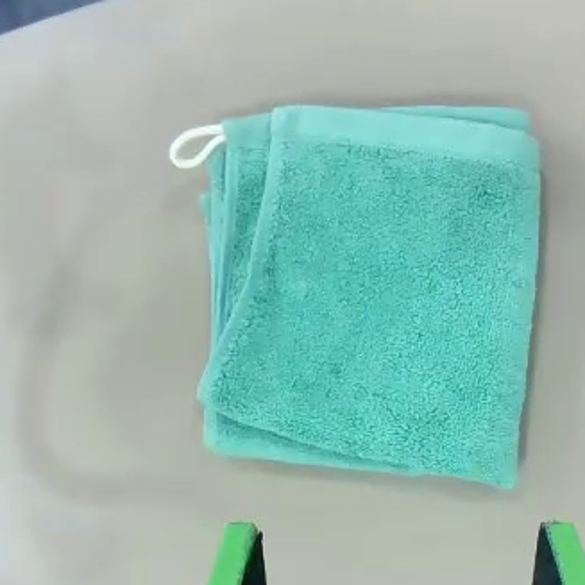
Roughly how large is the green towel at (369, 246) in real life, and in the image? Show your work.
Actual size ≈ 18.8 cm
Opposite edges: (361, 467), (374, 112)
Size in pixels = √((374 − 361)² + (467 − 112)²) = 355 px
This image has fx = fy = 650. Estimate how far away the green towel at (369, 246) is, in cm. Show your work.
Depth = focal length × actual size / size in pixels = 650 × 18.8 / 355 = 34.4 cm
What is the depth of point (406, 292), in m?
0.331
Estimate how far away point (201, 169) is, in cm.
36.0
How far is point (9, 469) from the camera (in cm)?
43.9
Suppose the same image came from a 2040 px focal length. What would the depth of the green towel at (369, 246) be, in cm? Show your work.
Depth = focal length × actual size / size in pixels = 2040 × 18.8 / 355 = 108.0 cm
